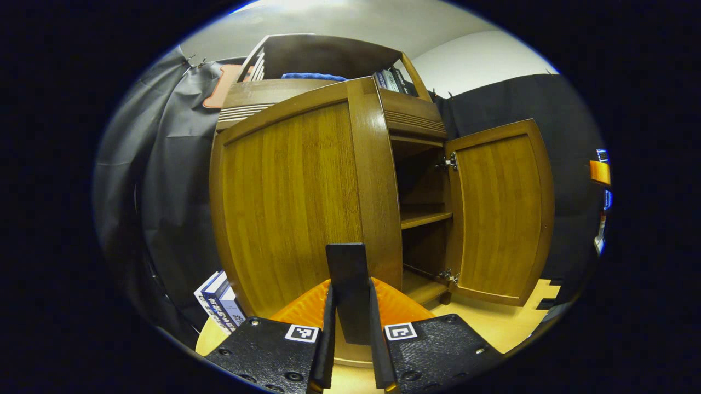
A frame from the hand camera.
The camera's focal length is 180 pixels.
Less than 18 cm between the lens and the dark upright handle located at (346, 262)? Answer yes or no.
yes

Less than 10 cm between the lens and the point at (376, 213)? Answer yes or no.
no

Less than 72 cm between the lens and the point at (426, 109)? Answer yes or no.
yes

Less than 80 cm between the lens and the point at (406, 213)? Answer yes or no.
yes

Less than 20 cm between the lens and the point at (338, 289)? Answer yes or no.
yes

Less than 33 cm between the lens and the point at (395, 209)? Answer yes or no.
yes

